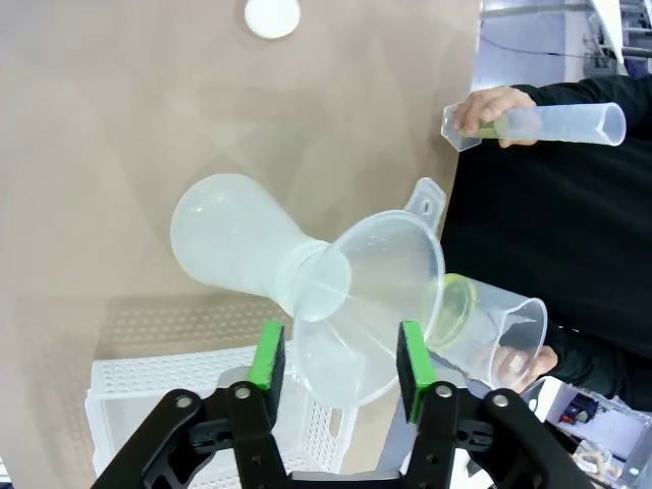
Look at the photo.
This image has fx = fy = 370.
how about the surface at (x=195, y=98), is it farther than 5.1 inches from the camera
Answer yes or no.

Yes

Depth estimate for the surface at (x=563, y=39), please. Tell me briefly.

About 99.3 inches from the camera.

I need to know: is the surface at (x=234, y=401) over 5 inches from the camera? Answer yes or no.

No

Tell me the distance from the viewpoint to the surface at (x=172, y=436). Tell me briefly.

About 3.2 inches.

I need to know if the surface at (x=72, y=347) is closer than 20 inches to the camera. Answer yes or no.

Yes

Would you say the surface at (x=505, y=37) or the surface at (x=115, y=139) is farther from the camera? Tell me briefly.

It's the surface at (x=505, y=37).

What's the 3D distance the surface at (x=563, y=39) to the surface at (x=115, y=139)? Tell me briefly.

About 148.5 inches apart.

